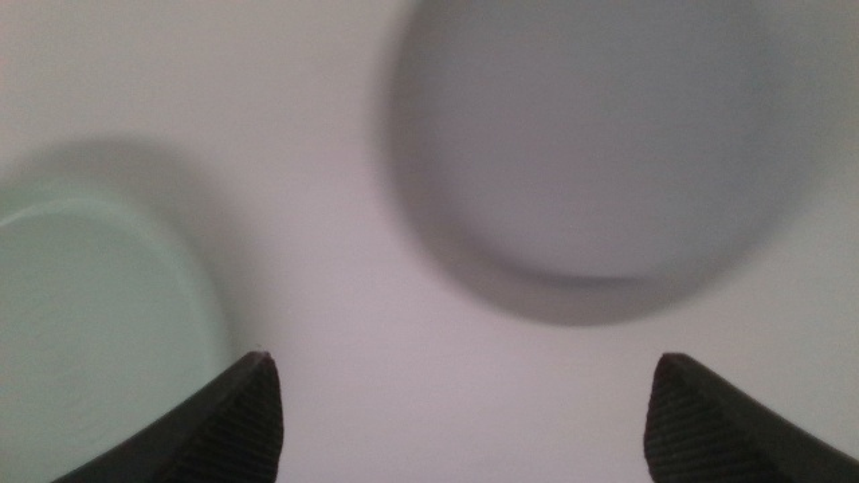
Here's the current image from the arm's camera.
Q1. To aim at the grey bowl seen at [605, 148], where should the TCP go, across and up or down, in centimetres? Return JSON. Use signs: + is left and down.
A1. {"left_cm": -7.2, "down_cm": -1.5}

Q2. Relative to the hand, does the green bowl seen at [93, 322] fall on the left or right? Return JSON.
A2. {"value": "left"}

